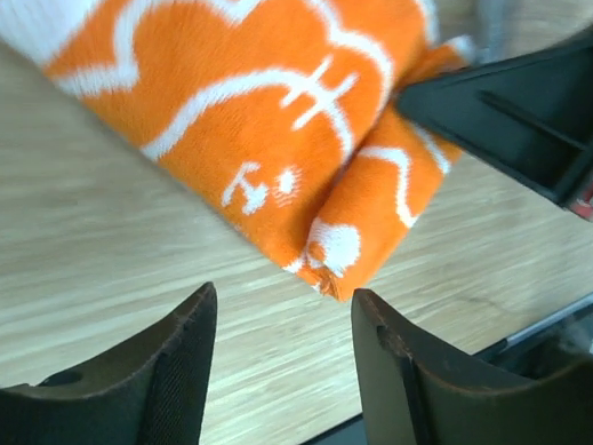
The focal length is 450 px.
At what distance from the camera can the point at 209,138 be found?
0.548 ft

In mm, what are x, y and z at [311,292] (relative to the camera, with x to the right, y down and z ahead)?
(8, 37, 240)

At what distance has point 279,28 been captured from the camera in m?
0.167

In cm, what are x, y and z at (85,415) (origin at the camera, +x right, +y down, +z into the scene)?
(-2.6, 2.3, 5.3)

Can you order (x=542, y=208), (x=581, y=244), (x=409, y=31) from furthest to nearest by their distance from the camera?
(x=581, y=244), (x=542, y=208), (x=409, y=31)

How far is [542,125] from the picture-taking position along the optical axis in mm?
190

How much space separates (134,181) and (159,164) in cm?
1.2

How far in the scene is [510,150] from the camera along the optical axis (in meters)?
0.198

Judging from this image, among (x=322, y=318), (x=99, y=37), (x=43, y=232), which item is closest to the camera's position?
(x=99, y=37)

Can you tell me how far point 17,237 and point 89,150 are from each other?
4.0cm

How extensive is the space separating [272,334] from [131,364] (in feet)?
0.509

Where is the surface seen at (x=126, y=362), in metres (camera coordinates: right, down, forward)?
(-0.032, 0.027, 0.084)

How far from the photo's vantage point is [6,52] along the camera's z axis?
14.2 cm

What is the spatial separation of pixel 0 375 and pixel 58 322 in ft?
0.092

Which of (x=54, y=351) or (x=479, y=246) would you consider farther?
(x=479, y=246)

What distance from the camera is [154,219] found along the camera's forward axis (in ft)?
0.600

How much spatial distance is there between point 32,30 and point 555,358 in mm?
444

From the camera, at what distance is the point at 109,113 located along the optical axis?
6.06 inches

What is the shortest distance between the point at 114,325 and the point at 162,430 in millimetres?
111

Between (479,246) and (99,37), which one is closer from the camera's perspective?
(99,37)

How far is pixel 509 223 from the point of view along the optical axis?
12.79 inches

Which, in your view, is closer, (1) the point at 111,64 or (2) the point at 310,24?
(1) the point at 111,64

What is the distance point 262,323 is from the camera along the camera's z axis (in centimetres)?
22.7
